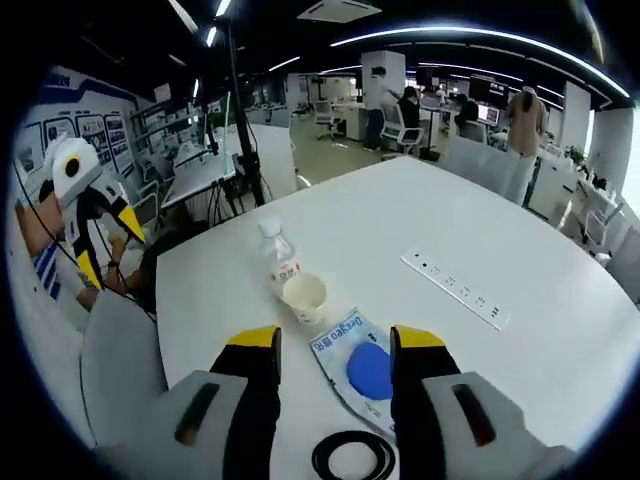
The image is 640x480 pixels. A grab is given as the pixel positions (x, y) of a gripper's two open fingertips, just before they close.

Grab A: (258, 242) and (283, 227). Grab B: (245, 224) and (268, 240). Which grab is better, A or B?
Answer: A

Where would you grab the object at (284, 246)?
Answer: [[249, 242], [298, 231]]

